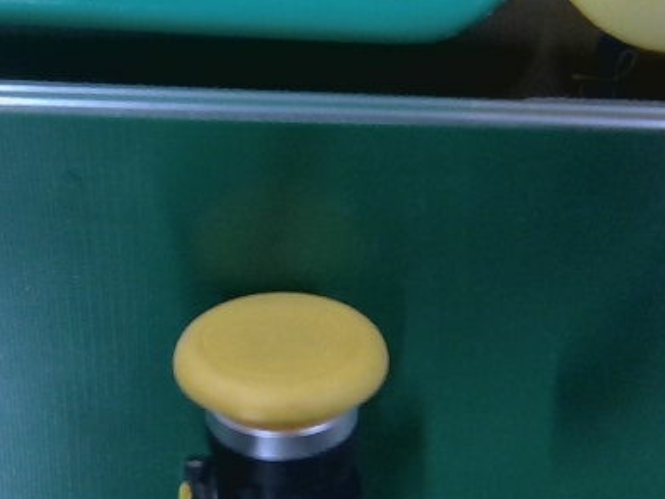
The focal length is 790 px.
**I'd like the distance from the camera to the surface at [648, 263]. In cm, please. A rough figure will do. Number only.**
16

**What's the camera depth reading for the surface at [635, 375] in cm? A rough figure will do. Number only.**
17

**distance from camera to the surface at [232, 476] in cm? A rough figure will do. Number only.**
14

